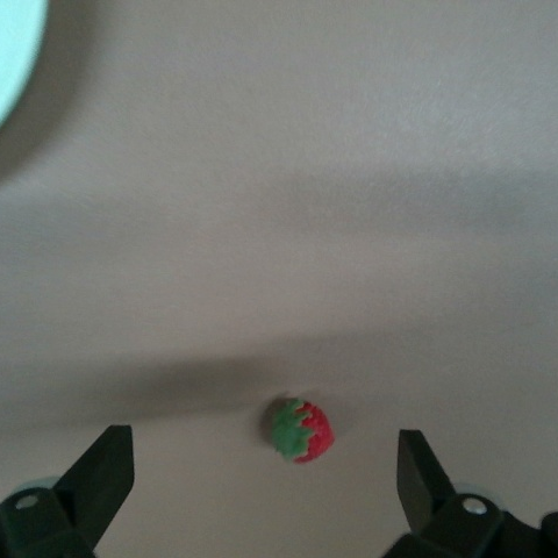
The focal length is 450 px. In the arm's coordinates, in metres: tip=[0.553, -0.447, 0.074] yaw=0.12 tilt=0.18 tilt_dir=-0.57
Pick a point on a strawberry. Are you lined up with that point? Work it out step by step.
Strawberry: at (300, 431)
Spot straight below the gripper: (253, 371)
Gap right in the image: about 0.022 m
Gap up in the image: about -0.028 m
Image right, in the arm's axes = (cos(yaw), sin(yaw)) = (cos(0.12), sin(0.12)) = (0.993, 0.120)
Image up, in the arm's axes = (-sin(yaw), cos(yaw)) = (-0.120, 0.993)
Move = gap right * image right + gap up * image up = 0.022 * (0.993, 0.120) + (-0.028) * (-0.120, 0.993) = (0.025, -0.025) m
Goal = tip + move = (0.553, -0.447) + (0.025, -0.025) = (0.578, -0.472) m
Distance to move = sqrt(0.025^2 + (-0.025)^2) = 0.035 m
Lined up (within 0.02 m)? 0.035 >= 0.02, so no
